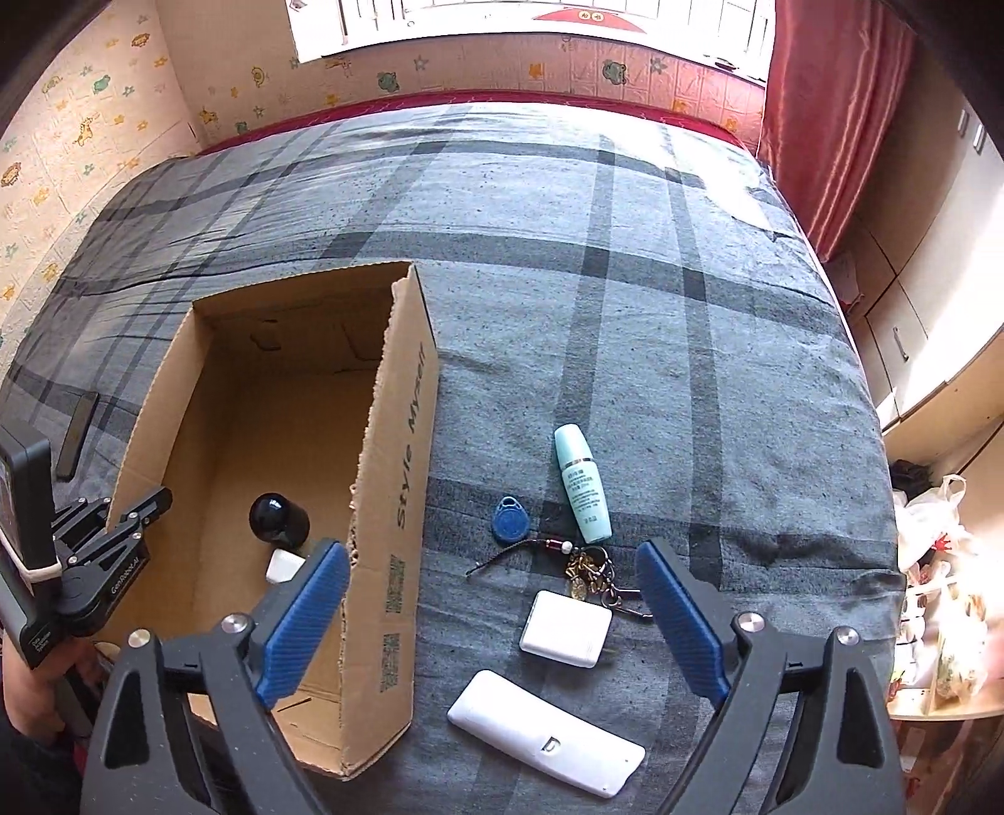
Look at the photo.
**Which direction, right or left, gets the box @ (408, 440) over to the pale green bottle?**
Right.

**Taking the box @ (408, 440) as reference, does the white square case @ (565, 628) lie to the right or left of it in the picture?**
Right.

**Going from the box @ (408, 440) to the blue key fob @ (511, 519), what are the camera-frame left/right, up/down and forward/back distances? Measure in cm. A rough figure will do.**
Right by 6 centimeters / down by 6 centimeters / forward by 4 centimeters.

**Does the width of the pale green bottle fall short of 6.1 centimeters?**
Yep.

